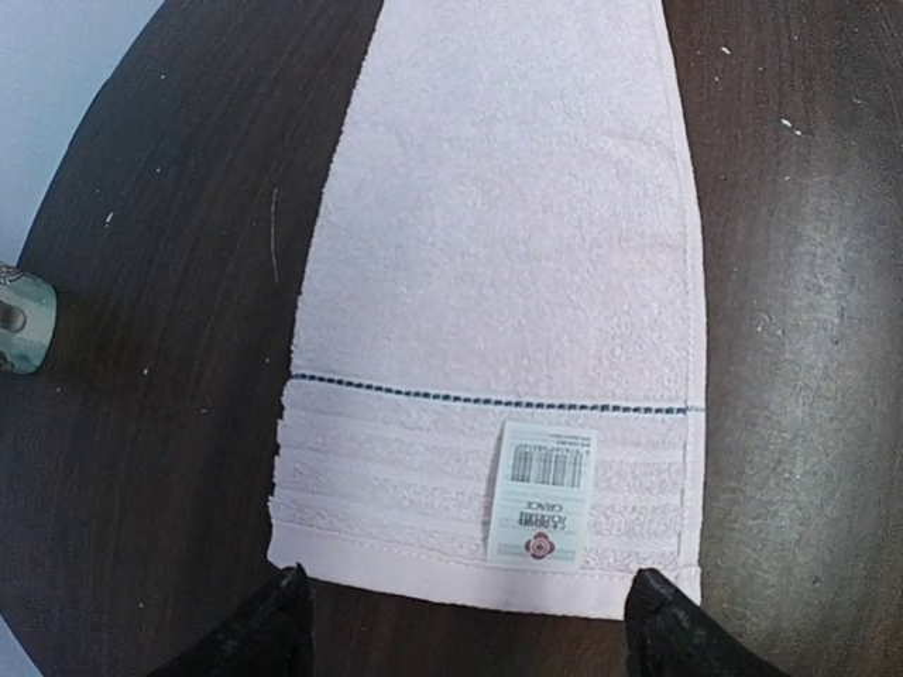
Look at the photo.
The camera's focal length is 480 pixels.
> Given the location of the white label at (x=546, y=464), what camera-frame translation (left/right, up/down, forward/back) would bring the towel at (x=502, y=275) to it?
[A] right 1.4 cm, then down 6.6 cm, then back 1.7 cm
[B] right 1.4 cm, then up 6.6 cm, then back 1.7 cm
A
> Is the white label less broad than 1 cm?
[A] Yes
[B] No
B
